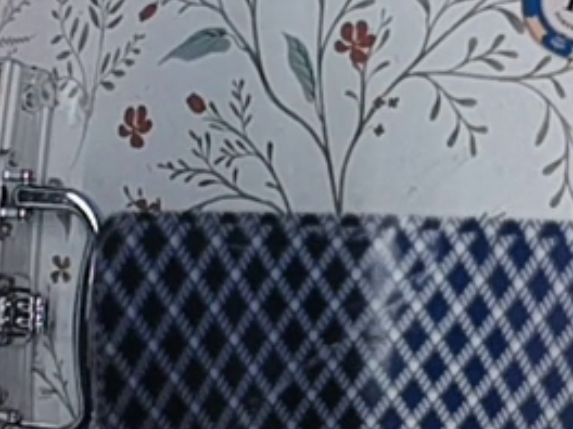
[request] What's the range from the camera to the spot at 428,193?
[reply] 9.4 inches, roughly.
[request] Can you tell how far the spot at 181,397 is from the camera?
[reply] Close to 2.5 inches.
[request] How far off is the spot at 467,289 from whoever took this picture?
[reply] The camera is 2.4 inches from the spot at 467,289.
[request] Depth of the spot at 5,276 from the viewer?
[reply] Roughly 11.2 inches.
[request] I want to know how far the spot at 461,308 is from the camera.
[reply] It's about 2.4 inches away.
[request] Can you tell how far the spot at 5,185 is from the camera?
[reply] Somewhere near 11.2 inches.
